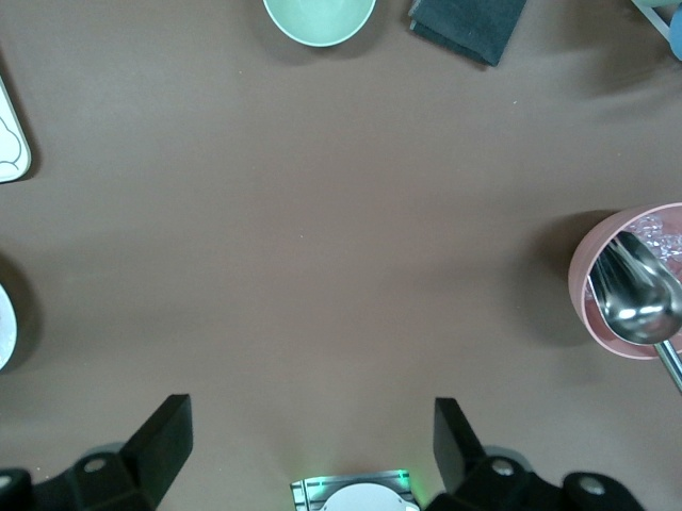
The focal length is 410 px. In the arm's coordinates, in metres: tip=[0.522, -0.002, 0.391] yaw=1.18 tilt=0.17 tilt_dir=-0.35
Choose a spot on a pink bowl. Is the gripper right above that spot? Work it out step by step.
Pink bowl: at (598, 238)
Spot straight below the gripper: (329, 219)
Error right in the image ≈ 0.313 m
Error up in the image ≈ -0.014 m
Image right, in the arm's axes = (cos(yaw), sin(yaw)) = (cos(1.18), sin(1.18)) = (0.381, 0.925)
Image up, in the arm's axes = (-sin(yaw), cos(yaw)) = (-0.925, 0.381)
Move = error right * image right + error up * image up = 0.313 * (0.381, 0.925) + (-0.014) * (-0.925, 0.381) = (0.132, 0.284) m
Goal = tip + move = (0.522, -0.002) + (0.132, 0.284) = (0.654, 0.282) m
Length of the move = sqrt(0.132^2 + 0.284^2) = 0.313 m
Lined up (within 0.02 m)? 0.313 >= 0.02, so no
